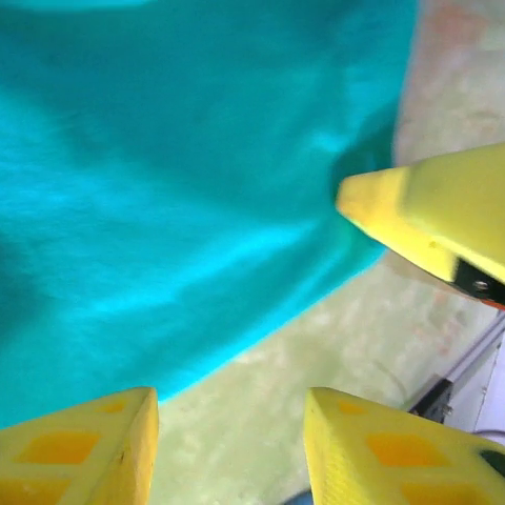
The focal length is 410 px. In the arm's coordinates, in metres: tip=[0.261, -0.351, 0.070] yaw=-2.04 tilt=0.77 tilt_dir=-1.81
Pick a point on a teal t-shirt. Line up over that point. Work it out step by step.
Teal t-shirt: pixel (118, 170)
Where the gripper would land: (125, 309)
Gap right in the image: about 0.002 m
Gap up in the image: about 0.042 m
Image right, in the arm's axes = (cos(yaw), sin(yaw)) = (cos(-2.04), sin(-2.04)) = (-0.452, -0.892)
Image up, in the arm's axes = (-sin(yaw), cos(yaw)) = (0.892, -0.452)
Move = gap right * image right + gap up * image up = 0.002 * (-0.452, -0.892) + 0.042 * (0.892, -0.452) = (0.037, -0.021) m
Target = tip + move = (0.261, -0.351) + (0.037, -0.021) = (0.298, -0.372) m
Length of the move = sqrt(0.037^2 + (-0.021)^2) = 0.043 m
Lined up already (within 0.02 m)? 0.043 >= 0.02, so no
